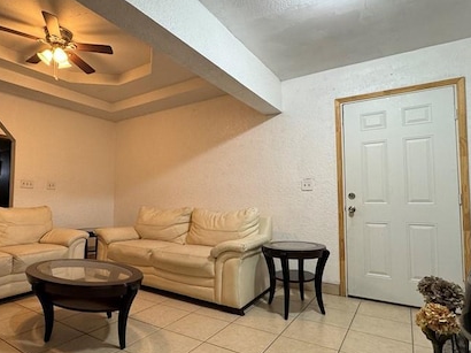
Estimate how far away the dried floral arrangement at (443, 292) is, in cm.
151.3
